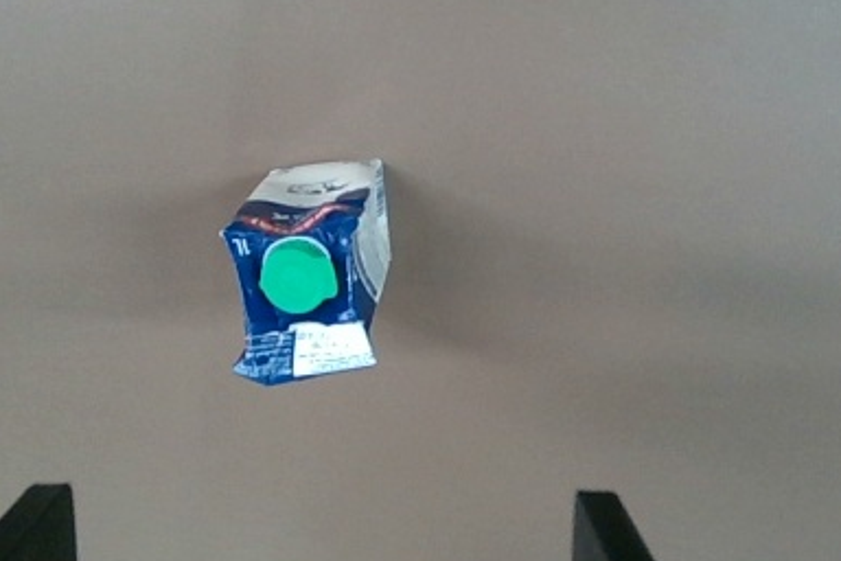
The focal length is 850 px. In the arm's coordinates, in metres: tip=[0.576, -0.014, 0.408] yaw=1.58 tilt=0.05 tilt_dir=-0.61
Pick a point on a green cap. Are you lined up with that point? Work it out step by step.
Green cap: pixel (298, 281)
Spot straight below the gripper: (379, 219)
Gap right in the image ≈ -0.033 m
Gap up in the image ≈ -0.008 m
Image right, in the arm's axes = (cos(yaw), sin(yaw)) = (cos(1.58), sin(1.58)) = (-0.009, 1.000)
Image up, in the arm's axes = (-sin(yaw), cos(yaw)) = (-1.000, -0.009)
Move = gap right * image right + gap up * image up = -0.033 * (-0.009, 1.000) + (-0.008) * (-1.000, -0.009) = (0.008, -0.033) m
Target = tip + move = (0.576, -0.014) + (0.008, -0.033) = (0.584, -0.047) m
Length of the move = sqrt(0.008^2 + (-0.033)^2) = 0.034 m
Lined up (within 0.02 m)? 0.034 >= 0.02, so no
